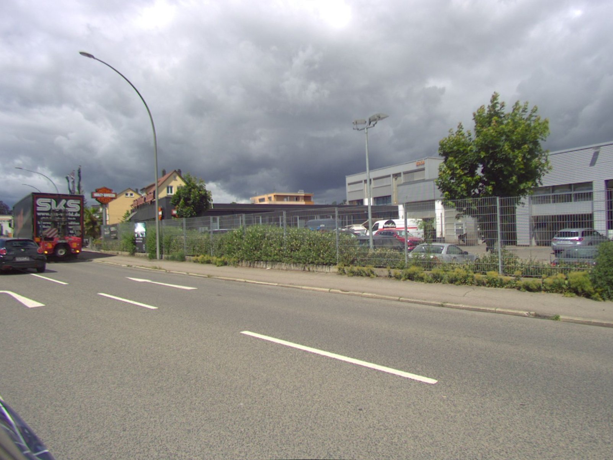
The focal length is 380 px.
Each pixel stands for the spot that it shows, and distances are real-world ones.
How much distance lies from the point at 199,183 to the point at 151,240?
453 centimetres

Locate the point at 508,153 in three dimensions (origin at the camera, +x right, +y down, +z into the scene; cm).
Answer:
(545, -200, 1019)

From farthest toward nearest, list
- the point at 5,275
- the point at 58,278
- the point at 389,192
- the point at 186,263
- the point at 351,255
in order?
the point at 389,192 > the point at 186,263 > the point at 5,275 > the point at 58,278 > the point at 351,255

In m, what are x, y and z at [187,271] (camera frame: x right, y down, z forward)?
(-4.80, 1.63, 15.59)

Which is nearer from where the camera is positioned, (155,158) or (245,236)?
(245,236)

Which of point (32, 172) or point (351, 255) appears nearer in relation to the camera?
point (351, 255)

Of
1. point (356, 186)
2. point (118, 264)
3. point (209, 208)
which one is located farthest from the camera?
point (356, 186)

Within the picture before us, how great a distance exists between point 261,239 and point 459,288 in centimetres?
825

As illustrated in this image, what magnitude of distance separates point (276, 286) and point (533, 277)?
6.47 metres

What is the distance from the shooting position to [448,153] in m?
12.2

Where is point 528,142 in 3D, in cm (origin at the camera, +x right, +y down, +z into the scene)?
(620, -237, 1055)

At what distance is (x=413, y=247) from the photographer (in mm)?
10675

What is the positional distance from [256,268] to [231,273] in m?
1.39

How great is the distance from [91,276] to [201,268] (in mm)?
4093

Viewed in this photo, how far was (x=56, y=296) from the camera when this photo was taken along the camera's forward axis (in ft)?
31.4

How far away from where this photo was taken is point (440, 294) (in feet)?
28.3

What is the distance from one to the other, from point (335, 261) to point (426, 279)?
3.34 meters

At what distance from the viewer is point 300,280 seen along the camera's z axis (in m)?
11.9

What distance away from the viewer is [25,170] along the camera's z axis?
140ft

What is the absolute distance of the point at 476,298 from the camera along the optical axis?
8.14 meters

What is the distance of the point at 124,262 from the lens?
21297mm

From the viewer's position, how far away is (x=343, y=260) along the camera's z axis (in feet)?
40.8
